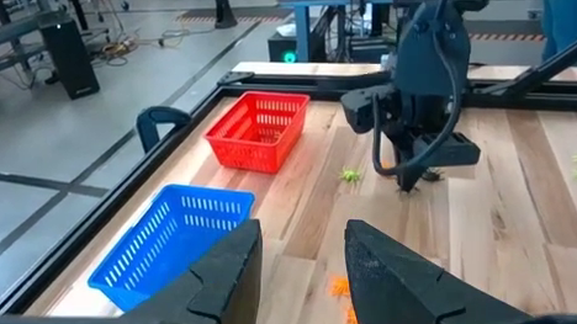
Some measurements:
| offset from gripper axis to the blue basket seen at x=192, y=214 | left 104 millimetres; down 156 millimetres |
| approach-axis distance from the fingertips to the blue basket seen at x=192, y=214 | 331 millimetres |
